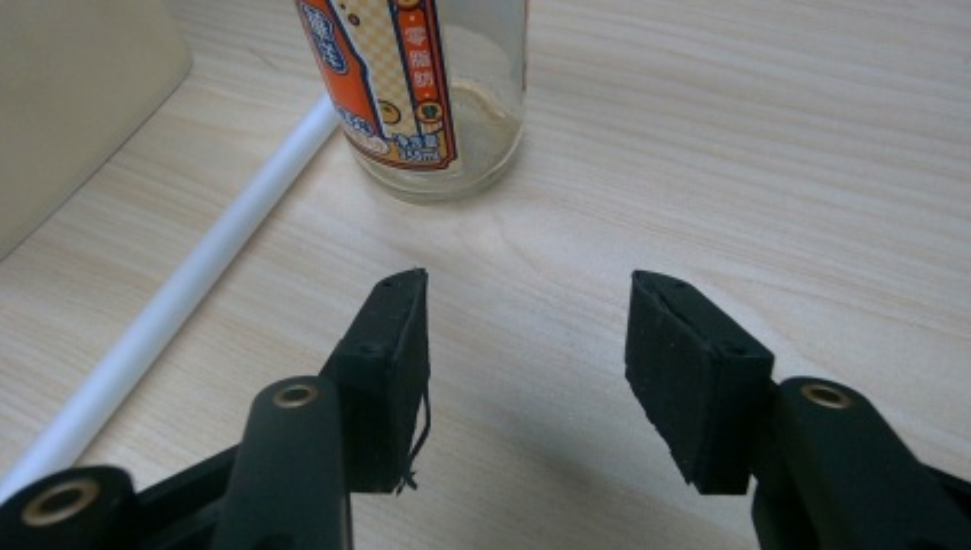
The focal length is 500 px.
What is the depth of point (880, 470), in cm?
5.3
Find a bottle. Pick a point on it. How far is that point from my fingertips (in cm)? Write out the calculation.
Where the fingertips would meet: at (524, 303), depth ~ 11.2 cm
Bottle: at (420, 58), depth ~ 12.1 cm
Ahead = object depth - fingertip depth = 12.1 - 11.2 = 0.9 cm
Right of the fingertips ~ -2.4 cm
Down from the fingertips ~ -5.9 cm
Distance = sqrt(ahead**2 + right**2 + down**2) = sqrt(0.9**2 + (-2.4)**2 + (-5.9)**2) = 6.4 cm
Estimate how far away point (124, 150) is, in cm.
19.3
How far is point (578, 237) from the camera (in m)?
0.164
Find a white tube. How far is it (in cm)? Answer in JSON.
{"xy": [58, 445], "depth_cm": 13.1}
